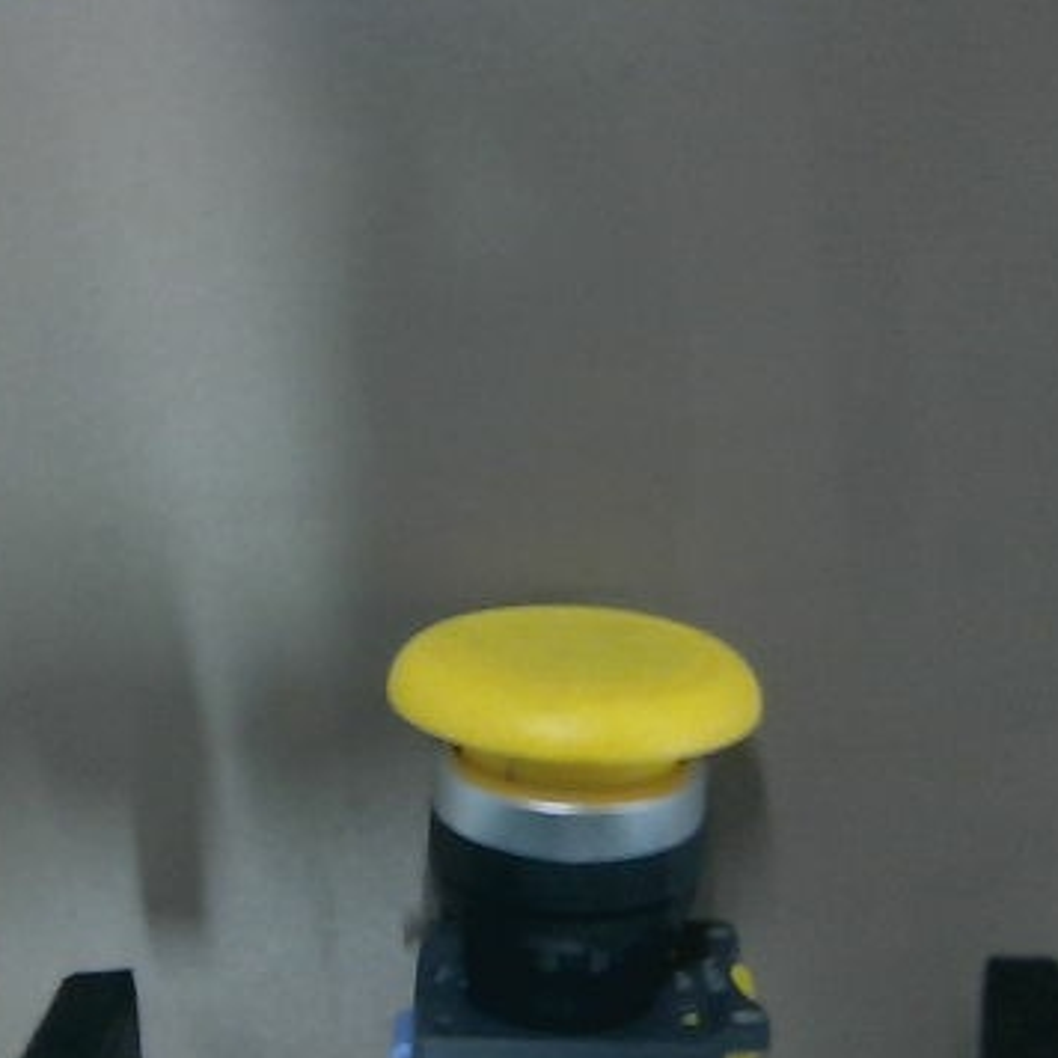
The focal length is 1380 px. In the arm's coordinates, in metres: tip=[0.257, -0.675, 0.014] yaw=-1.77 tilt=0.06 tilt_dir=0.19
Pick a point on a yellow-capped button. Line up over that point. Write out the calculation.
Yellow-capped button: at (601, 690)
Where the gripper would land: (549, 995)
Gap right in the image ≈ 0.005 m
Gap up in the image ≈ 0.040 m
Image right, in the arm's axes = (cos(yaw), sin(yaw)) = (cos(-1.77), sin(-1.77)) = (-0.198, -0.980)
Image up, in the arm's axes = (-sin(yaw), cos(yaw)) = (0.980, -0.198)
Move = gap right × image right + gap up × image up = 0.005 × (-0.198, -0.980) + 0.040 × (0.980, -0.198) = (0.038, -0.013) m
Target = tip + move = (0.257, -0.675) + (0.038, -0.013) = (0.295, -0.688) m
Length of the move = √(0.038² + (-0.013)²) = 0.040 m
Already lined up (within 0.02 m)? 0.040 ≥ 0.02, so no
